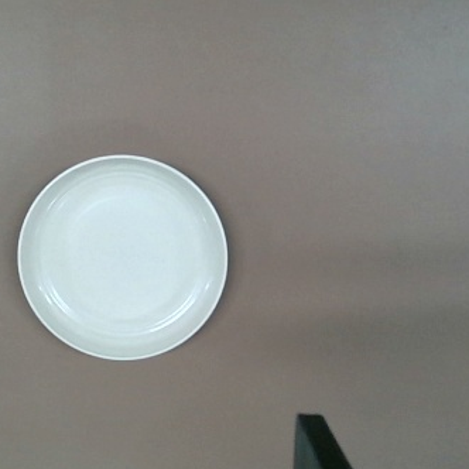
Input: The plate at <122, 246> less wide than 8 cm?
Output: no
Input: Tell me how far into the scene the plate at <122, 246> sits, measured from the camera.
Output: 53.7 cm
